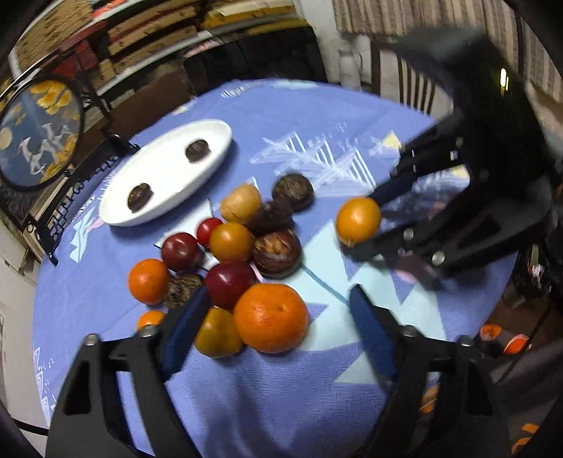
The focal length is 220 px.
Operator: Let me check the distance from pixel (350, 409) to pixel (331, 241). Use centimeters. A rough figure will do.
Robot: 13 cm
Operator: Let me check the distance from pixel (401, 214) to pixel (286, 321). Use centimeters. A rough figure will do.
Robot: 14 cm
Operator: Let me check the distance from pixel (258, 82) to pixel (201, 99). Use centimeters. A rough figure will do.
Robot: 21 cm
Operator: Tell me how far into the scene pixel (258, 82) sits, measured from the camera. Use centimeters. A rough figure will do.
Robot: 54 cm
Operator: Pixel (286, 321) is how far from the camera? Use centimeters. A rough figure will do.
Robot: 11 cm
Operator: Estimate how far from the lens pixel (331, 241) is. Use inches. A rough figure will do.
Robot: 7 in
